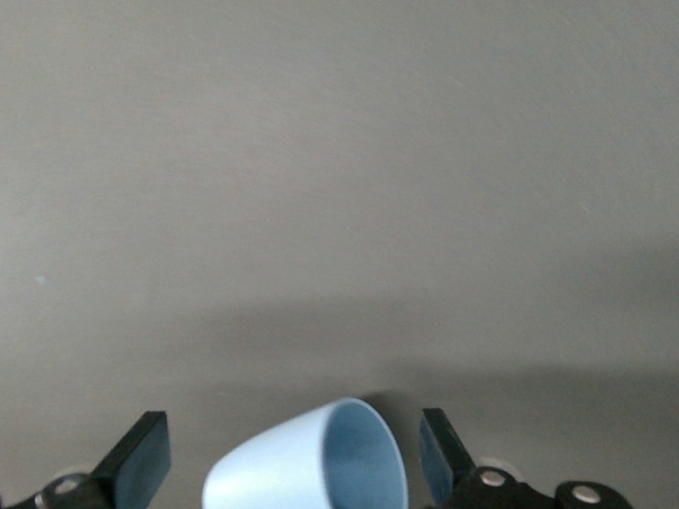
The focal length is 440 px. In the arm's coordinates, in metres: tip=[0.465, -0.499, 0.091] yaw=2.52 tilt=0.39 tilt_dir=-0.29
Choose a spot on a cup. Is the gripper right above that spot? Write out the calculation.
Cup: at (321, 475)
Where the gripper would land: (367, 346)
Error right in the image ~ 0.001 m
Error up in the image ~ -0.032 m
Image right, in the arm's axes = (cos(yaw), sin(yaw)) = (cos(2.52), sin(2.52)) = (-0.813, 0.582)
Image up, in the arm's axes = (-sin(yaw), cos(yaw)) = (-0.582, -0.813)
Move = error right * image right + error up * image up = 0.001 * (-0.813, 0.582) + (-0.032) * (-0.582, -0.813) = (0.018, 0.027) m
Goal = tip + move = (0.465, -0.499) + (0.018, 0.027) = (0.483, -0.472) m
Length of the move = sqrt(0.018**2 + 0.027**2) = 0.032 m
Lined up (within 0.02 m)? 0.032 >= 0.02, so no
